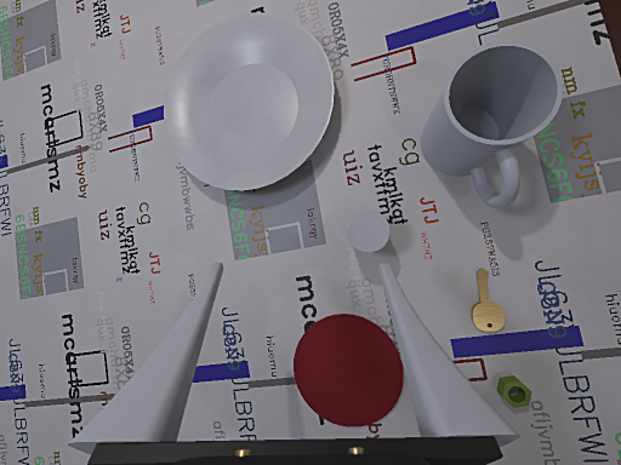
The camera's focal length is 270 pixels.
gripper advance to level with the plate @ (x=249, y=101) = 0.195 metres
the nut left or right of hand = right
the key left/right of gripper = right
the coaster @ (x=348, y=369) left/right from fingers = 0.041 metres to the right
